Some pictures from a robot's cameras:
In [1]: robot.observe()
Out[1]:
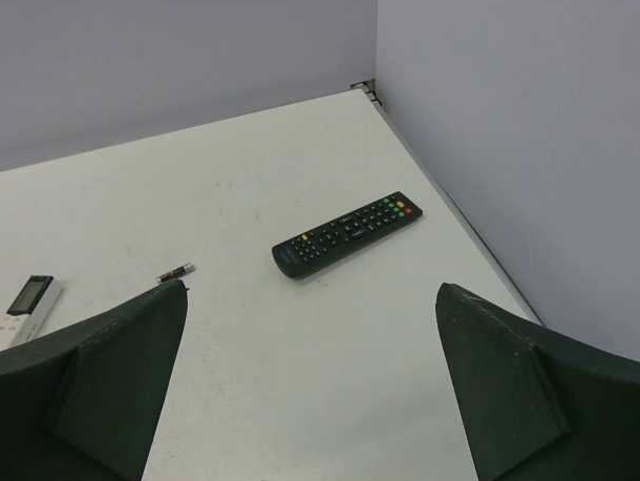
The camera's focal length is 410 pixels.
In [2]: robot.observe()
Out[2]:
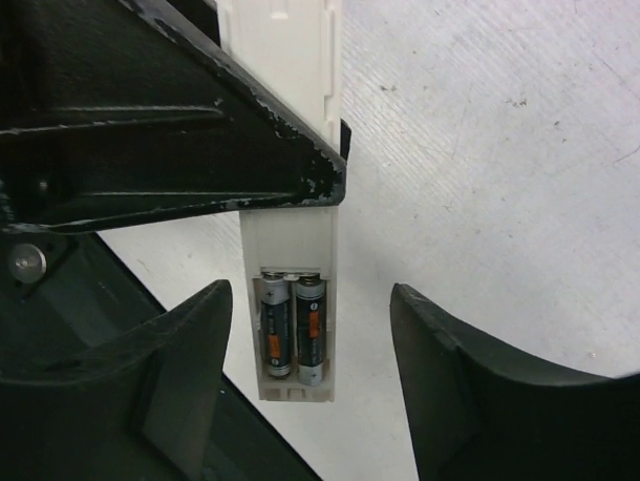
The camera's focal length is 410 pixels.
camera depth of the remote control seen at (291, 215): 12 cm
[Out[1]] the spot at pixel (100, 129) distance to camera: 69 cm
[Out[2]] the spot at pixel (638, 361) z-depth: 25 cm
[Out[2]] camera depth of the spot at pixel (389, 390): 28 cm
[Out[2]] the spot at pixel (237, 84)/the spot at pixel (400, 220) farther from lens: the spot at pixel (400, 220)
